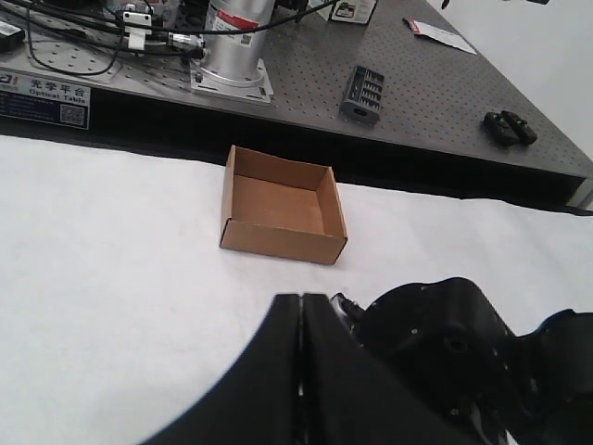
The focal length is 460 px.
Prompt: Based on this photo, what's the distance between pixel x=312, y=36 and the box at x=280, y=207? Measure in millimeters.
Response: about 544 millimeters

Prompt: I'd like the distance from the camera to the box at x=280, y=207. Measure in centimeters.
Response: about 64.7 centimeters

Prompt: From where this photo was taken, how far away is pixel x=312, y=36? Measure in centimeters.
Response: about 103.1 centimeters

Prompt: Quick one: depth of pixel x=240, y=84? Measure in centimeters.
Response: about 73.2 centimeters

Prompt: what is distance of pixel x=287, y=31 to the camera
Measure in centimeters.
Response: about 100.4 centimeters

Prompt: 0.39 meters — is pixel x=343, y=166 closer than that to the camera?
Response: no

